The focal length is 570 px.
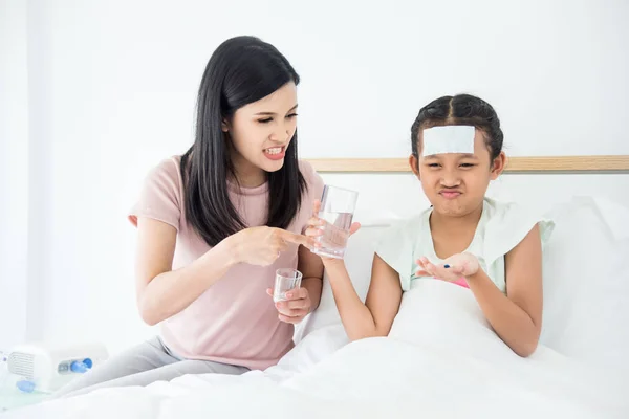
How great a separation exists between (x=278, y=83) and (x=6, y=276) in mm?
1951

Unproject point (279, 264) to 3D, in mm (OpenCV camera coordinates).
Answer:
(-87, 137, 1412)

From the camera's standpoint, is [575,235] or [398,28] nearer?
[575,235]

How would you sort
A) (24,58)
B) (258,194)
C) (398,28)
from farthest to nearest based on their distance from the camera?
(24,58), (398,28), (258,194)

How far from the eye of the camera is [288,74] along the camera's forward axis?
1.30 meters

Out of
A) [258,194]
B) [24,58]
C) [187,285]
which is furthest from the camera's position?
[24,58]

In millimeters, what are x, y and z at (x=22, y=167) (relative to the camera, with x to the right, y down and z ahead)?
(-1305, -190, 2545)

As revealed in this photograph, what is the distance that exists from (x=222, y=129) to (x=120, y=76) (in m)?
1.43

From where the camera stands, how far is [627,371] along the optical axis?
1146 millimetres

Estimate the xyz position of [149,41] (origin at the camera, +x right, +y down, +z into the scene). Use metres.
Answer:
(-0.71, -0.73, 2.45)

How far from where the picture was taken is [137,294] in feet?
4.23

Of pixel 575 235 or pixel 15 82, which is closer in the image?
pixel 575 235

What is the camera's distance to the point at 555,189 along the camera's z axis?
1.58 meters

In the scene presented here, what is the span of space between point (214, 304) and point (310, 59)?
105 centimetres

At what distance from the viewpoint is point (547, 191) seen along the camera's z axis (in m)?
1.58

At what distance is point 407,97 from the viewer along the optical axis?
6.05 ft

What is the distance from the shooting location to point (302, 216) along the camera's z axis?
1.45 meters

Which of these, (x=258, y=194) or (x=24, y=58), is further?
(x=24, y=58)

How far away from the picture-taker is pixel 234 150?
1409 millimetres

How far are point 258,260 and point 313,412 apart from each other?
46 centimetres

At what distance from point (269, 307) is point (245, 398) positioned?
640 mm

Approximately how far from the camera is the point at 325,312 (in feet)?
4.77

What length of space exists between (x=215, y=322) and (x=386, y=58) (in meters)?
1.05
